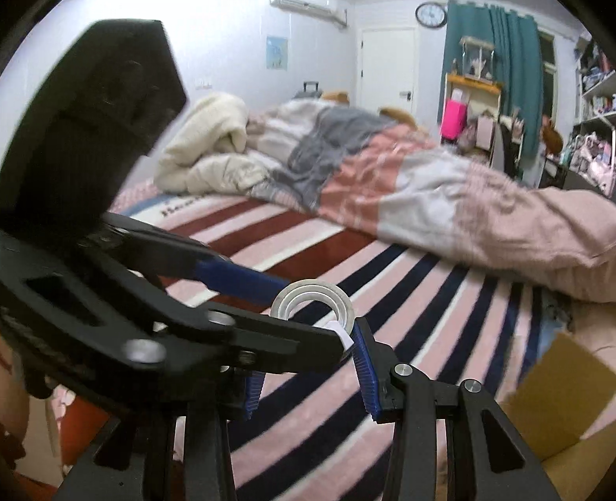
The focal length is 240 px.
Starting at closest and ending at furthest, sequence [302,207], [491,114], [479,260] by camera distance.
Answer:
[479,260]
[302,207]
[491,114]

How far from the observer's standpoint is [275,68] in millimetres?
1987

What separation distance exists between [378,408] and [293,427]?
0.652ft

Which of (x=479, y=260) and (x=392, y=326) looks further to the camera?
(x=479, y=260)

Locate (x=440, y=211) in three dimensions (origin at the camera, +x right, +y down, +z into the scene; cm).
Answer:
(26.0, -7.9, 41.9)

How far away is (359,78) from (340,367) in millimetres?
3575

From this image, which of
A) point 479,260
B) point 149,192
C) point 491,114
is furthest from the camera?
point 491,114

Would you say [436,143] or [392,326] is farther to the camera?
[436,143]

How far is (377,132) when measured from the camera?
1.978ft

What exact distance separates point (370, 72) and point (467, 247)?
3.273m

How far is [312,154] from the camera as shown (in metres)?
0.628

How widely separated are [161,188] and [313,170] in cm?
51.2

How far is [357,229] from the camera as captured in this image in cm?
51.8

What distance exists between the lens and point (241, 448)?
0.178 meters

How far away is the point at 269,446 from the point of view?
0.182m

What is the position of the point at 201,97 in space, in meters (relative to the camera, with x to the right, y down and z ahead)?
(-0.944, -1.385, 1.696)

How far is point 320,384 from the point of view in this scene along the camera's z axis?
247mm

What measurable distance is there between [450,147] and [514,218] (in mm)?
2293

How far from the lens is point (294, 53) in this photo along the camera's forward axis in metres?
2.009

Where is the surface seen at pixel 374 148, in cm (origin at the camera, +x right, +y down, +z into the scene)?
(17.6, -27.2, 58.4)

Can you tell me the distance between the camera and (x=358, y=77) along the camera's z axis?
8.833 feet

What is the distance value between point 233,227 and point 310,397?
1.297ft

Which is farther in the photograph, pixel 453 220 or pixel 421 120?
pixel 421 120
